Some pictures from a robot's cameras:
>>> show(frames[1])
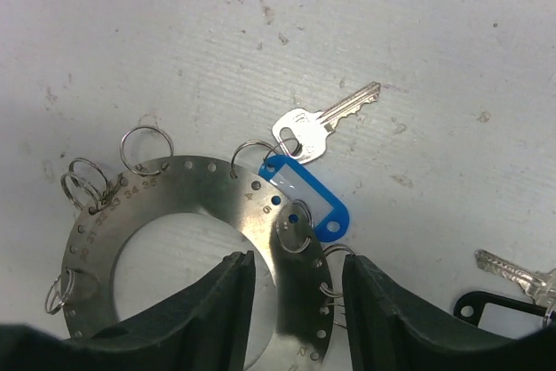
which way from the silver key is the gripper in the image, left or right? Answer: Left.
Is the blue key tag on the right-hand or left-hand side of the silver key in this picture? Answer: Left.
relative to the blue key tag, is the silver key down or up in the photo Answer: Down.
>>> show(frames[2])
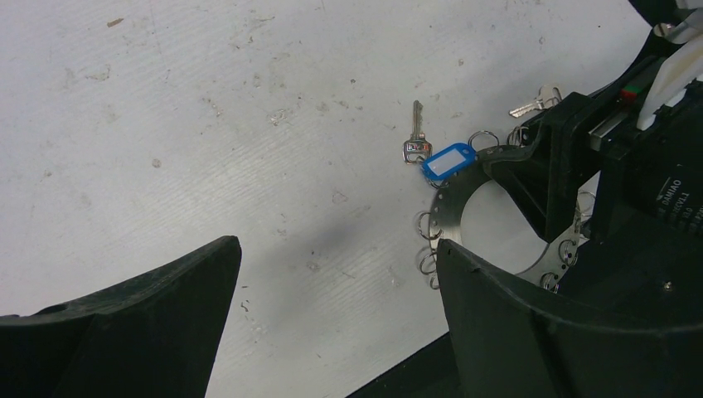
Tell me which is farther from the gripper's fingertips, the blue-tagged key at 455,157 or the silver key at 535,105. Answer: The silver key.
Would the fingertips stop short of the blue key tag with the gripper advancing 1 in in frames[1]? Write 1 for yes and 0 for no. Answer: 1
